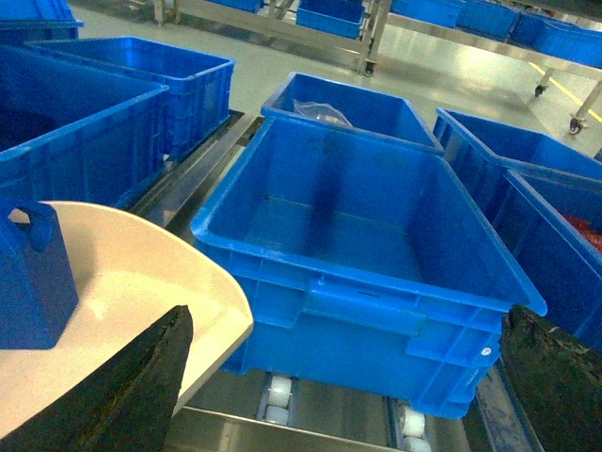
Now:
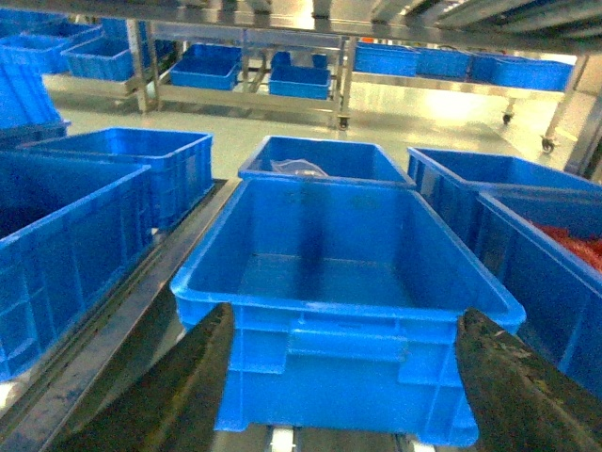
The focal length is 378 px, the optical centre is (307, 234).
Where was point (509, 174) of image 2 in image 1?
[538, 154]
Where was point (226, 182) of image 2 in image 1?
[242, 115]
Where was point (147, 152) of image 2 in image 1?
[165, 70]
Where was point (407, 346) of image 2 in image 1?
[423, 322]
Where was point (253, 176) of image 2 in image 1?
[277, 115]
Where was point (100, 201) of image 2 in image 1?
[115, 119]
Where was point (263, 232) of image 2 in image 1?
[279, 176]
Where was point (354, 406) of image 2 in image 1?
[355, 368]
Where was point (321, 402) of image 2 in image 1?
[324, 360]
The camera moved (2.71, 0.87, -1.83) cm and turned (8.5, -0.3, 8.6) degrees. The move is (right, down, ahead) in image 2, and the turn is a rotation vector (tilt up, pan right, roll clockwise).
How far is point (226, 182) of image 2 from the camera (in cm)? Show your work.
Match in image 1: (242, 115)
Lens distortion: small
Corrected for the turn = (242, 115) rotated by (-8.5, 0.3, -8.6) degrees = (234, 185)
Disparity in x = 234 - 226 = 8 px, too small to triangulate
Estimated depth ≈ 114.5 cm
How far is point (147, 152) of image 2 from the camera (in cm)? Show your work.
Match in image 1: (165, 70)
Lens distortion: small
Corrected for the turn = (165, 70) rotated by (-8.5, 0.3, -8.6) degrees = (156, 154)
Disparity in x = 156 - 147 = 9 px, too small to triangulate
Estimated depth ≈ 107.0 cm
